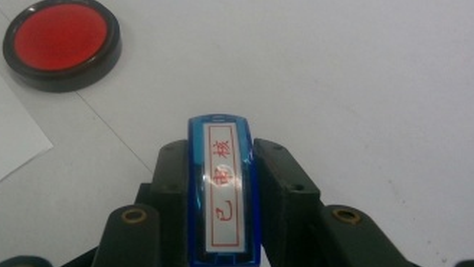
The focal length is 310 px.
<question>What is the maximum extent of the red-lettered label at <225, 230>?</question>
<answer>Probably 4 centimeters.</answer>
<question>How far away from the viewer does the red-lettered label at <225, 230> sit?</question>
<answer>About 8 centimeters.</answer>
